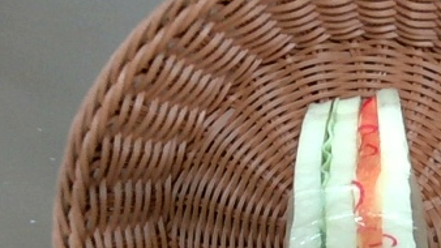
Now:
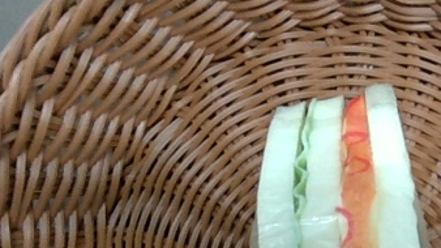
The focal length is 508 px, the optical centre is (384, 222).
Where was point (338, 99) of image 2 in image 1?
[356, 99]
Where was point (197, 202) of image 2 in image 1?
[245, 175]
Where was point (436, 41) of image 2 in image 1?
[436, 54]
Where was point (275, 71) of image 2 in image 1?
[310, 74]
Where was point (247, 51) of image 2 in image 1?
[288, 58]
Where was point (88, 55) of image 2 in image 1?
[172, 59]
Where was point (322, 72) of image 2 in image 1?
[347, 76]
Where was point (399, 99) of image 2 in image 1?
[405, 100]
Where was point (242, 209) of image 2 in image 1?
[280, 181]
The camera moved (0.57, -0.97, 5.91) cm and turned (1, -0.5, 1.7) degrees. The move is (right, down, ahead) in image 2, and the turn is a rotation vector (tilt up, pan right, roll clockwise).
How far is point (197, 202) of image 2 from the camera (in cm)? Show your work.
In image 1: (245, 175)
Lens distortion: small
Without the rotation = (245, 175) rotated by (-1, 0.5, -1.7) degrees = (249, 188)
Shift in x = 249 - 197 = 52 px
Pixels from centre = 249 - 384 = -135 px
Depth = (focal length * move right - pixels from centre * move ahead) / shift = (508 * 0.57 - (-135) * 5.91) / 52 = (289.56 - (-797.85)) / 52 = 1087.41 / 52 = 20.9 cm
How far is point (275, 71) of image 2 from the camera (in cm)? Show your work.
In image 1: (310, 74)
Lens distortion: small
Without the rotation = (310, 74) rotated by (-1, 0.5, -1.7) degrees = (311, 86)
Shift in x = 311 - 275 = 36 px
Pixels from centre = 311 - 384 = -73 px
Depth = (focal length * move right - pixels from centre * move ahead) / shift = (508 * 0.57 - (-73) * 5.91) / 36 = (289.56 - (-431.43)) / 36 = 720.99 / 36 = 20.0 cm
